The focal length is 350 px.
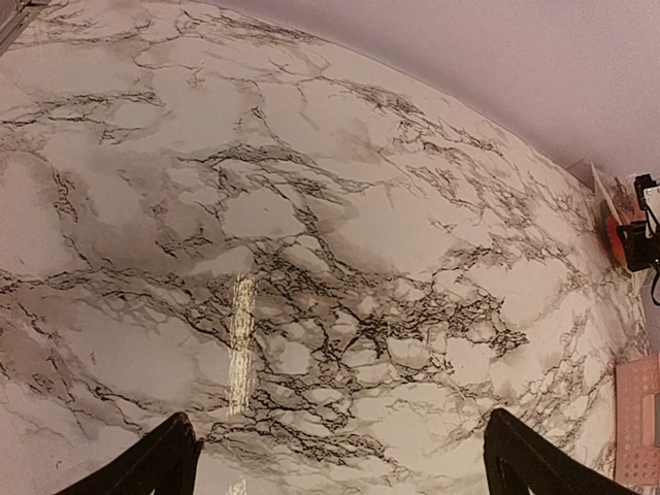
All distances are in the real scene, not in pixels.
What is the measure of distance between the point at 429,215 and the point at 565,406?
11.09 inches

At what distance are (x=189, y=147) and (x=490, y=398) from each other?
1.048ft

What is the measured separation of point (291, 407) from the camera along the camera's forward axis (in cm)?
19.8

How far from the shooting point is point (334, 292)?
0.239 m

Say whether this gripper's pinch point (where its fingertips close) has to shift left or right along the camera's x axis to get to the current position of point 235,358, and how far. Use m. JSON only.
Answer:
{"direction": "left", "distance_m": 0.061}

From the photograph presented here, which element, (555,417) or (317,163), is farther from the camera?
(555,417)

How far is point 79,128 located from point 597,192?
773 mm

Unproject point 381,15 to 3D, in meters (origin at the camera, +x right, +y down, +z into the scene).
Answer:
(0.052, -0.279, 0.340)

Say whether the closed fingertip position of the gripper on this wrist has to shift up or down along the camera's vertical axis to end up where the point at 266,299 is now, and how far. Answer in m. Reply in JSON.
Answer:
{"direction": "up", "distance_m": 0.025}

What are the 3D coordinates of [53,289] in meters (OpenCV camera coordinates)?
(-0.165, 0.020, 0.155)

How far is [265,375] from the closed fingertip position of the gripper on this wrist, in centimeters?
11.6

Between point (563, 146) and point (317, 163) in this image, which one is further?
point (563, 146)

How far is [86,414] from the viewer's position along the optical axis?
142 millimetres

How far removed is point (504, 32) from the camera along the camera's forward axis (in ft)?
1.126

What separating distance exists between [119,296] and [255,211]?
0.349ft

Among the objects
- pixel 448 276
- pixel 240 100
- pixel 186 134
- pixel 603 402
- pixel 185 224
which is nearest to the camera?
pixel 185 224

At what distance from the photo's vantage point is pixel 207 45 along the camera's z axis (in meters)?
0.269

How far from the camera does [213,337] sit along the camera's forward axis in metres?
0.192

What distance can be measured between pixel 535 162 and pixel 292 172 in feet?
1.396

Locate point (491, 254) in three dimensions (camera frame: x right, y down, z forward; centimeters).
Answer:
(16.0, 0.0, 33.6)

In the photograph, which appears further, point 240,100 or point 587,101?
point 587,101

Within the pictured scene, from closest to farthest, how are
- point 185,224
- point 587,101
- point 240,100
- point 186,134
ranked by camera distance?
point 185,224 → point 186,134 → point 240,100 → point 587,101

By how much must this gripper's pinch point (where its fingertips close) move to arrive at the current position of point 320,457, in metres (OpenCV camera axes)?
(-0.011, 0.074, 0.100)

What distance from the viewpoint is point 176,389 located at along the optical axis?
17.2 centimetres

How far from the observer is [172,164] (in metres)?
0.217

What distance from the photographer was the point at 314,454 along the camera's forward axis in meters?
0.192

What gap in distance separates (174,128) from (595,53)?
20.99 inches
